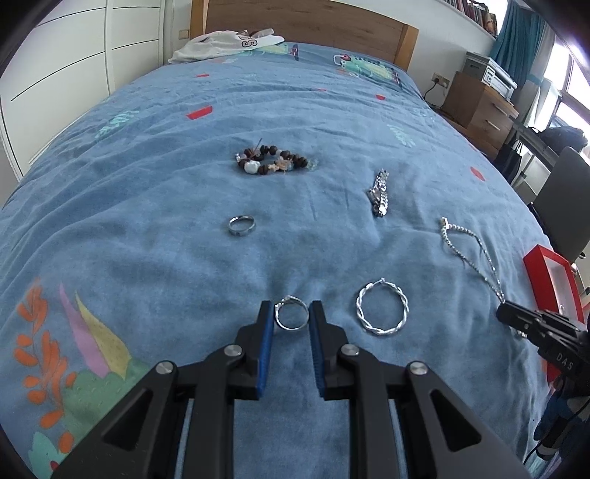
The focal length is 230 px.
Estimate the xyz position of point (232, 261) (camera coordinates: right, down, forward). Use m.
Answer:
(-0.040, 0.009, 0.147)

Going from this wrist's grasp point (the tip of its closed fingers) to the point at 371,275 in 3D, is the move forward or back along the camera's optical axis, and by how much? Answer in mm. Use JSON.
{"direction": "forward", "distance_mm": 27}

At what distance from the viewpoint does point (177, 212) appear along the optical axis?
0.16 m

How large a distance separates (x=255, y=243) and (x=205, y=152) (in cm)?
12.8

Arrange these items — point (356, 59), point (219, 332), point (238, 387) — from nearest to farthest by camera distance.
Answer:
point (238, 387) < point (219, 332) < point (356, 59)

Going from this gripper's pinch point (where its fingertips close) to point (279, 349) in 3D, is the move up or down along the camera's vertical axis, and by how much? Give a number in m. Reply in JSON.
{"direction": "down", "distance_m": 0.024}

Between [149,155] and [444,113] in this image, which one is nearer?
[149,155]

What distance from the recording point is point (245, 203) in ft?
0.58

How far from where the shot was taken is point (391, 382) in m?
0.06

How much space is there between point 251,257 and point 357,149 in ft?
0.67

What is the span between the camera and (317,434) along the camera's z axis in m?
0.10

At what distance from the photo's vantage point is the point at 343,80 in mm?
610

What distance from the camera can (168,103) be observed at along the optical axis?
31.3cm

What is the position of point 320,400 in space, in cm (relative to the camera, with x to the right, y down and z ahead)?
(1.6, 8.7, 10.8)

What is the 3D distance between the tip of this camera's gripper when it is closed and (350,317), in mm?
40

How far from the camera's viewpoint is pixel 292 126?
10.71 inches

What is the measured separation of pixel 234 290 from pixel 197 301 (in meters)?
0.02

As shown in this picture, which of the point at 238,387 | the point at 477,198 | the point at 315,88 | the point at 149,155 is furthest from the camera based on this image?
the point at 315,88

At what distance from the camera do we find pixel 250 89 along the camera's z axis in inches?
14.82

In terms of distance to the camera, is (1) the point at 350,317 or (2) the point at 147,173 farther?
(2) the point at 147,173

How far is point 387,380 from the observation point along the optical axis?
0.06 metres

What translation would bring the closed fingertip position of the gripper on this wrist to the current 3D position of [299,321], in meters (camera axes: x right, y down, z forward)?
(0.005, 0.010, 0.002)

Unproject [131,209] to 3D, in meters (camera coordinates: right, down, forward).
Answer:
(-0.137, -0.033, 0.157)

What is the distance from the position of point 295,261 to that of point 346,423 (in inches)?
4.42

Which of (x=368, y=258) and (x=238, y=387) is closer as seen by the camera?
(x=238, y=387)

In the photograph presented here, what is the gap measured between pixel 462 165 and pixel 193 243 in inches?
19.74

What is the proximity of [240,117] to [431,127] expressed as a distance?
0.54 meters
